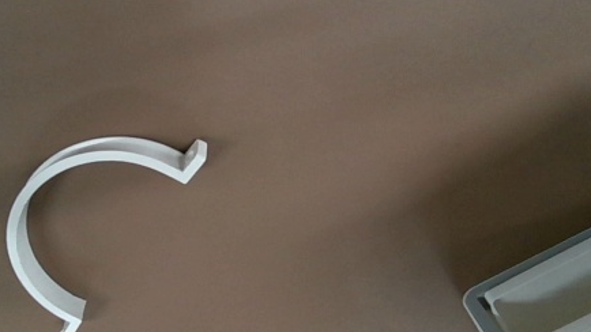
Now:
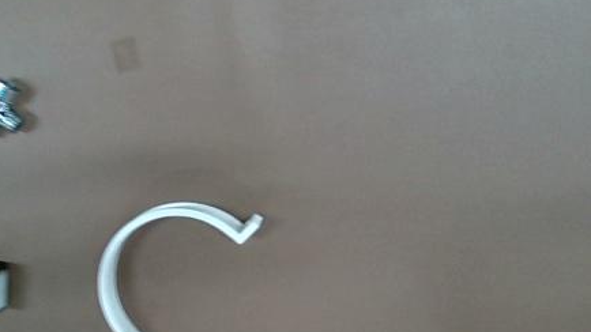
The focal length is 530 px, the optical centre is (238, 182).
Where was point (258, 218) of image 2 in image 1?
[202, 146]
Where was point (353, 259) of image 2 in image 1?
[326, 173]
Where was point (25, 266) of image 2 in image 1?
out of view
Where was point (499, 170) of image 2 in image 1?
[501, 40]
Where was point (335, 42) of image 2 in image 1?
out of view
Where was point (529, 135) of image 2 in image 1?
out of view
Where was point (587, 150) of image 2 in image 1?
out of view
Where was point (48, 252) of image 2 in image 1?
out of view
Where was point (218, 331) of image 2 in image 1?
[173, 279]
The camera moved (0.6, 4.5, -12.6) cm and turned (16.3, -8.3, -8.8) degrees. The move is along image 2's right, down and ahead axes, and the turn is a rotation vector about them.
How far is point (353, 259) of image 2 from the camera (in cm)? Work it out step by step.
Match in image 1: (326, 173)
Lens distortion: small
Without the rotation = (326, 173) rotated by (-16.3, 8.3, 8.8) degrees = (401, 351)
Parallax in y = 351 - 259 = 92 px
Pixels from centre = 351 - 182 = 169 px
Depth = (focal length * move down - pixels from centre * move ahead) / parallax = (530 * 4.5 - 169 * (-12.6)) / 92 = (2385 - (-2129.4)) / 92 = 4514.4 / 92 = 49.1 cm
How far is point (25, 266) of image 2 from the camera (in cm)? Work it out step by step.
Match in image 1: out of view, so can't triangulate
Depth ≈ 52.8 cm
